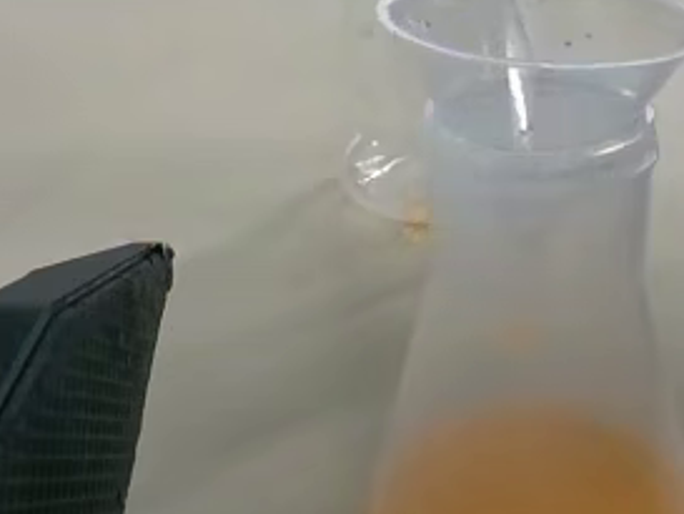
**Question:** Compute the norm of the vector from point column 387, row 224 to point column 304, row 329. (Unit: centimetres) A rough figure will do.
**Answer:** It's about 7 centimeters.

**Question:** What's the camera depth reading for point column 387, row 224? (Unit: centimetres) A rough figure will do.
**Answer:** The camera is 39 centimeters from point column 387, row 224.

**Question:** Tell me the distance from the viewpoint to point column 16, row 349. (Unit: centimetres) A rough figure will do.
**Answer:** The camera is 7 centimeters from point column 16, row 349.

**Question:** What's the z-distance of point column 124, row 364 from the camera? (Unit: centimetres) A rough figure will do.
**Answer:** Approximately 9 centimeters.

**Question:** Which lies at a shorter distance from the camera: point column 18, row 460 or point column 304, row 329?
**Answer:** Point column 18, row 460 is closer.

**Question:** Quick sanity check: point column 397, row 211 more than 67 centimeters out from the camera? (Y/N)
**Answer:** N

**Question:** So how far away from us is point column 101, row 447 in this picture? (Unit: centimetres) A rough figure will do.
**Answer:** 8 centimeters, roughly.

